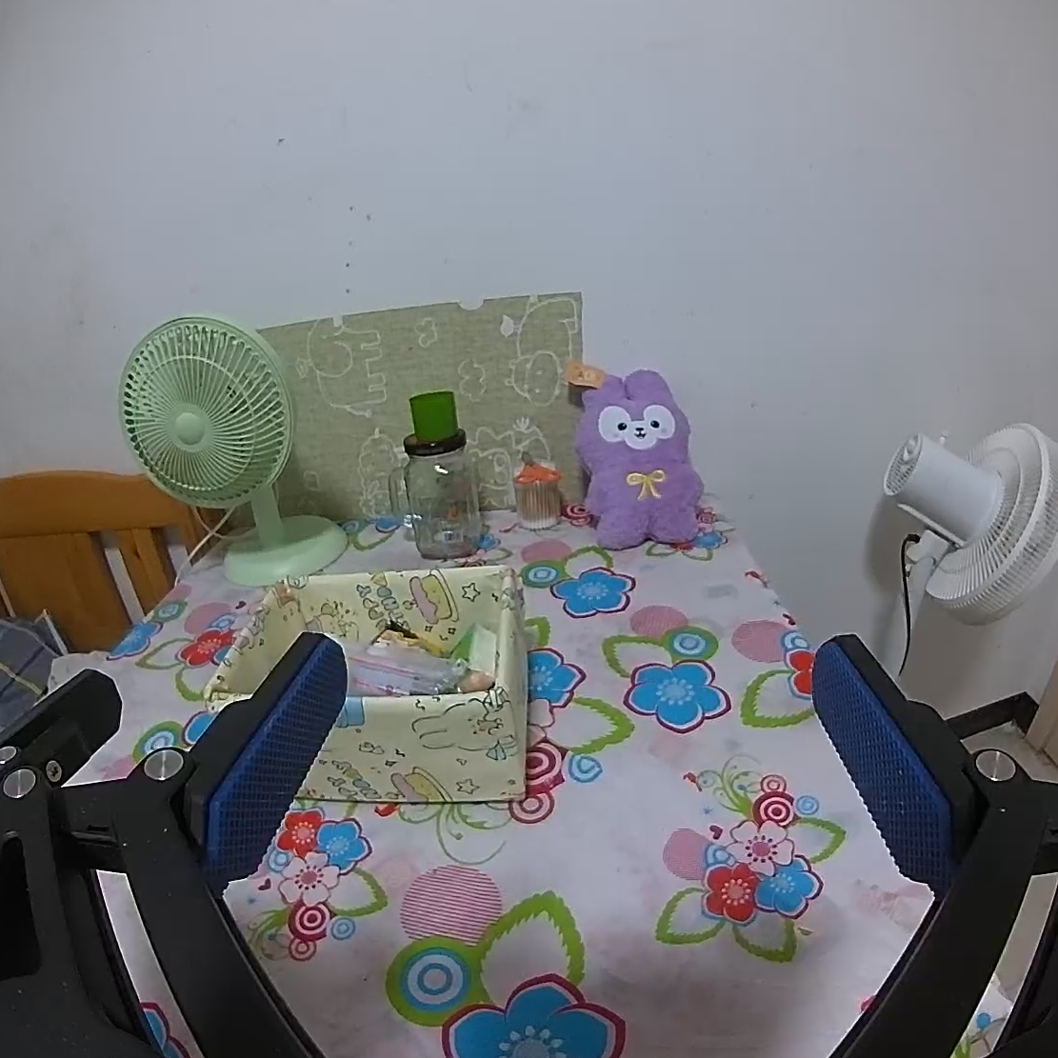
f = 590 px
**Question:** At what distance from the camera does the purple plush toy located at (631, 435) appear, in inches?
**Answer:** About 26.8 inches

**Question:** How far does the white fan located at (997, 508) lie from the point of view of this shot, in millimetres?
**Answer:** About 624 millimetres

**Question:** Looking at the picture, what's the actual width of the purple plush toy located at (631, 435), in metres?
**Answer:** About 0.122 metres

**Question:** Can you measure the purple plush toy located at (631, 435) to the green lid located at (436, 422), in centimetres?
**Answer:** About 22.4 centimetres

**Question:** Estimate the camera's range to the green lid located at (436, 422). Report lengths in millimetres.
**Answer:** About 632 millimetres

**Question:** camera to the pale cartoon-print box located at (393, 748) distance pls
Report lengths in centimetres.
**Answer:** About 30.7 centimetres

